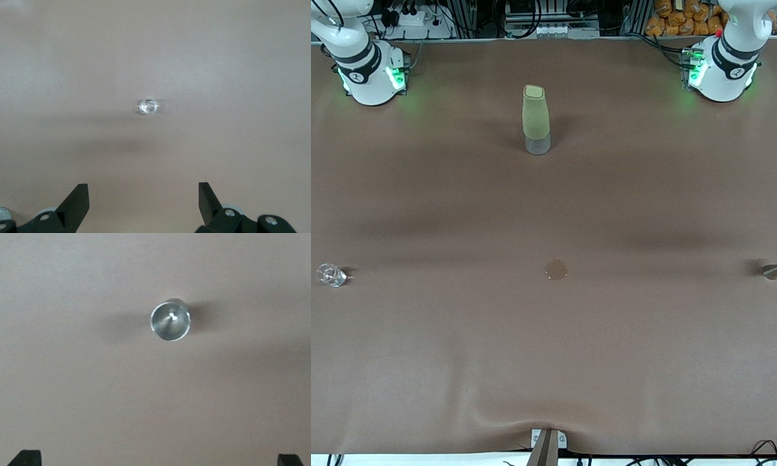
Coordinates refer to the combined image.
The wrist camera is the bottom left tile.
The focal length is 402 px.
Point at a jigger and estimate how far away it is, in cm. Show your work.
Location: (170, 319)
Edges: (170, 299), (170, 340)
Size in pixels = 340 - 299 = 41 px
Real size ~ 5.1 cm
Distance from the camera = focal length * real size / size in pixels = 402 * 5.1 / 41 = 50.0 cm
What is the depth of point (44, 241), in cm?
59.0
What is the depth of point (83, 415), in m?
0.62
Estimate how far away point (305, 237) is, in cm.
58.7
